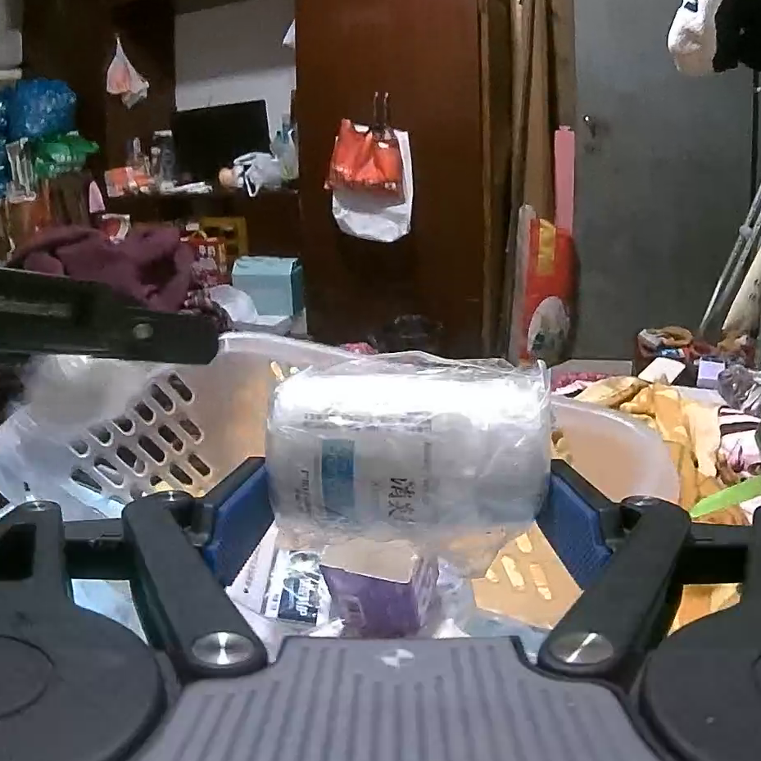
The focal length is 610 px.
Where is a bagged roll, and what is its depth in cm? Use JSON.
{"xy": [429, 451], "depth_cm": 12.2}
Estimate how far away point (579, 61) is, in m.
2.30
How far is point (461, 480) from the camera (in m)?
0.12
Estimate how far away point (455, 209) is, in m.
2.34
